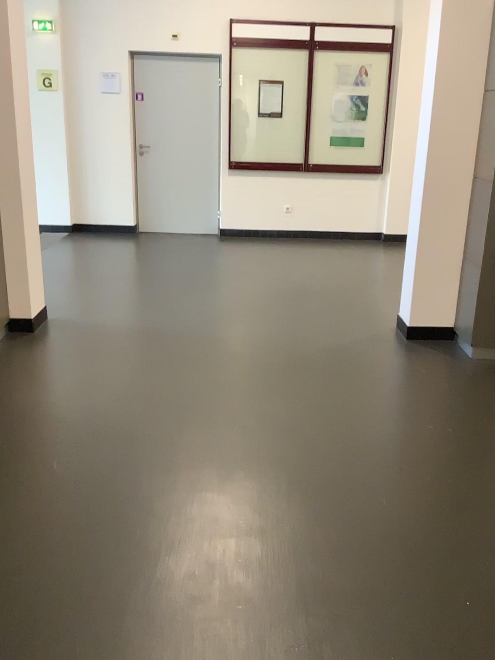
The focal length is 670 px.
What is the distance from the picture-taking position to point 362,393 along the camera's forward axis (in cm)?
360

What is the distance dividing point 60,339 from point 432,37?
2.93m

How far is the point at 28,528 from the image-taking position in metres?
2.39

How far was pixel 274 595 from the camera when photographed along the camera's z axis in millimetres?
2083

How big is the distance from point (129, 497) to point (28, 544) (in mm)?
413

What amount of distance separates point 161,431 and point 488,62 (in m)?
2.85

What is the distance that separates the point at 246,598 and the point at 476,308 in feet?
8.73

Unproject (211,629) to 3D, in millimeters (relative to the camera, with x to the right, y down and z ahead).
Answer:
(-103, 863, 1942)

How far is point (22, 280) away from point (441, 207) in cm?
273

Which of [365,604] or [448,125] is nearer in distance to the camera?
[365,604]

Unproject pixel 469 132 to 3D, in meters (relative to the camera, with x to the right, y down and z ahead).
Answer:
(1.36, -1.21, 4.06)

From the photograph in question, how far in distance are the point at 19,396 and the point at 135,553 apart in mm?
1484

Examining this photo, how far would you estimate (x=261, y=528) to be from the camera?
94.9 inches

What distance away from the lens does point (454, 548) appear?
233 cm

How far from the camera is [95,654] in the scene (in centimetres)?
185

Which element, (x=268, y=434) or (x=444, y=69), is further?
(x=444, y=69)

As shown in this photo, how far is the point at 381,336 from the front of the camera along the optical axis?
4532 millimetres

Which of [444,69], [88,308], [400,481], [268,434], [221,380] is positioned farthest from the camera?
[88,308]

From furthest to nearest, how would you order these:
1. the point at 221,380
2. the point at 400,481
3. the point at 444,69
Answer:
the point at 444,69, the point at 221,380, the point at 400,481

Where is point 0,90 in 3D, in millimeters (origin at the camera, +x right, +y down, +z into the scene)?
(-1425, -1380, 3926)

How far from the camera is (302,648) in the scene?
1874 mm

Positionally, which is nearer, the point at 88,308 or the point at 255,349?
the point at 255,349

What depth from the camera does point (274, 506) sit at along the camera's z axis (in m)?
2.54
